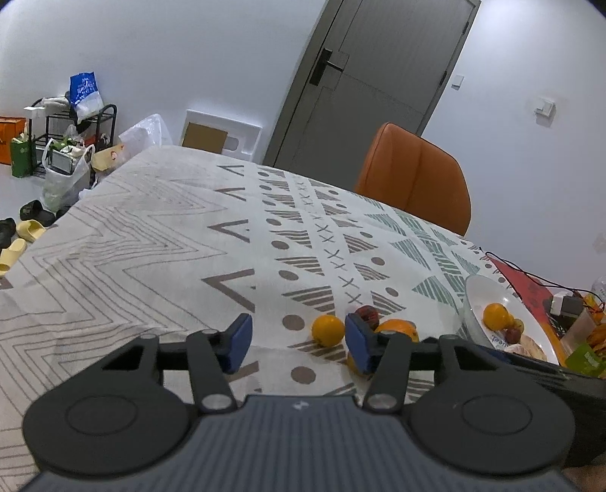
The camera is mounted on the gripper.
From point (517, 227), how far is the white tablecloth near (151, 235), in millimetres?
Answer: Close to 1216 mm.
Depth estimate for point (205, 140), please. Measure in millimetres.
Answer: Roughly 1461 mm.
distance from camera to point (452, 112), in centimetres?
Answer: 133.9 cm or so.
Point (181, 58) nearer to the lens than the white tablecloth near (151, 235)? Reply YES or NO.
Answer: NO
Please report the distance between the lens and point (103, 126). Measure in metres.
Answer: It's roughly 1.255 m from the lens.
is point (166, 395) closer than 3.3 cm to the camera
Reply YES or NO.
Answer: NO
